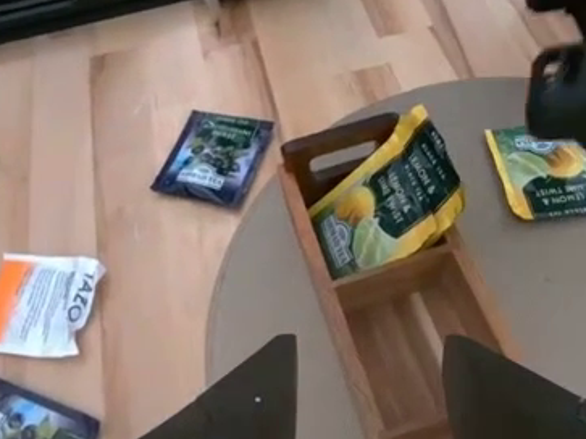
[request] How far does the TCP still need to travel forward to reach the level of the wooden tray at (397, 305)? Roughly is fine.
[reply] That'd be 18 centimeters.
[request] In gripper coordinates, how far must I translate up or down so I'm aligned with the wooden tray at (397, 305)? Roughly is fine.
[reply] Go 7 centimeters down.
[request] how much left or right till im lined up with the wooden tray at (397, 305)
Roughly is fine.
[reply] It comes to 3 centimeters right.
